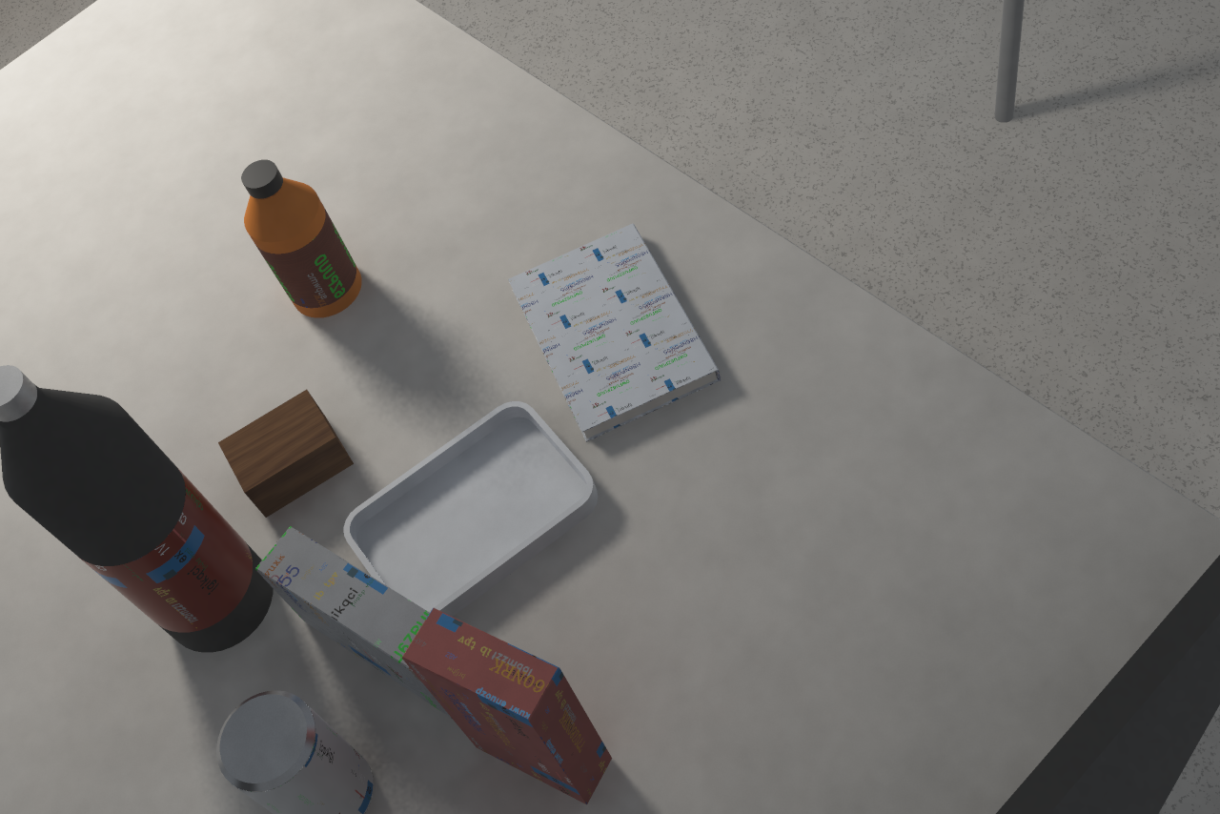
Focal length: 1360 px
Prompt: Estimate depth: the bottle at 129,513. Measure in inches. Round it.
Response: 35

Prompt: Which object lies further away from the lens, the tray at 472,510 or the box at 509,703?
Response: tray

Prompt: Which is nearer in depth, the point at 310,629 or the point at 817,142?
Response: point at 310,629

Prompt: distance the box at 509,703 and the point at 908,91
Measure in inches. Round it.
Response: 62

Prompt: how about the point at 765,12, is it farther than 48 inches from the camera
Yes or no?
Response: yes

